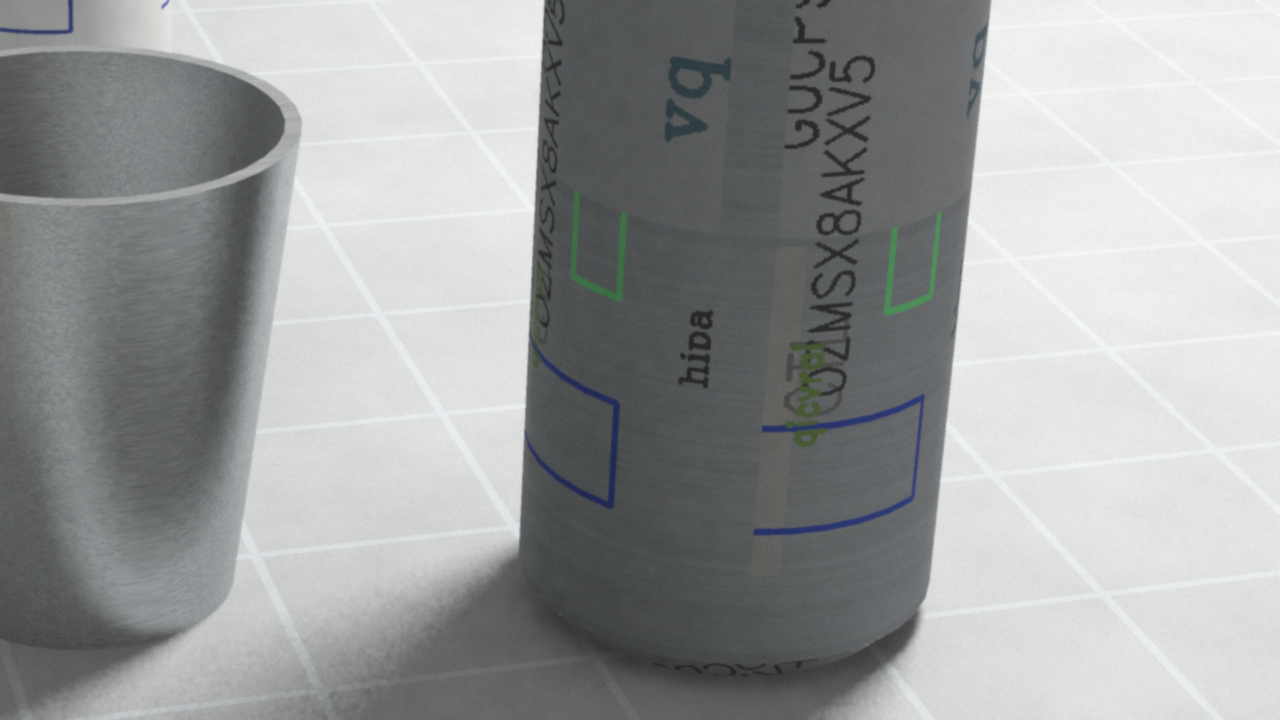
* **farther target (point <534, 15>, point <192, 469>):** point <534, 15>
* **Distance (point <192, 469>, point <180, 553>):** 0.018 m
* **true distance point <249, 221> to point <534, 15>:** 0.366 m
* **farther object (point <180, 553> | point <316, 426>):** point <316, 426>
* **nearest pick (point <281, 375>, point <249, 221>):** point <249, 221>
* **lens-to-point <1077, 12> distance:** 0.955 m
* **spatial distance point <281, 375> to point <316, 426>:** 0.025 m
